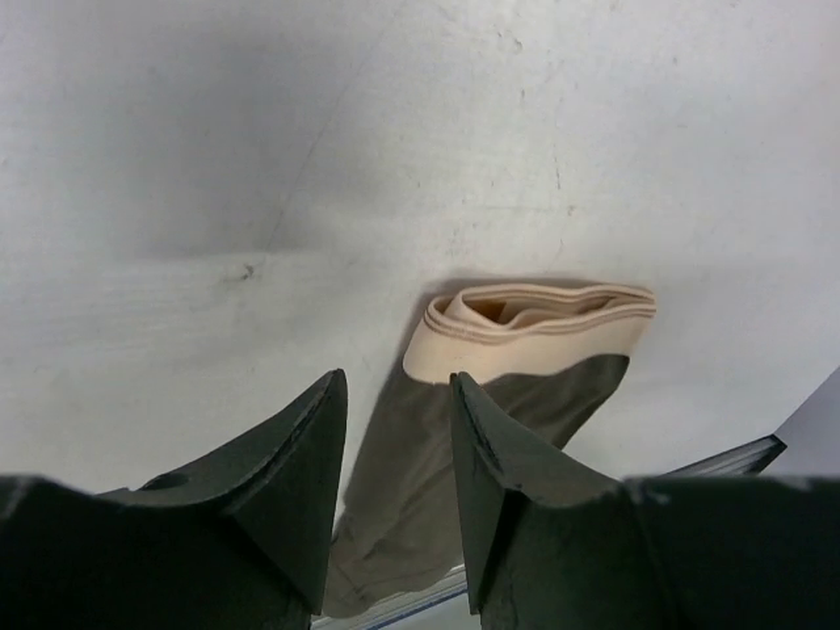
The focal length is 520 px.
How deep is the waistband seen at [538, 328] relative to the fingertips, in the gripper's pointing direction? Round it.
About 6 cm.
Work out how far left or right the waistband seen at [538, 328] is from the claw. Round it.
6 cm to the right.
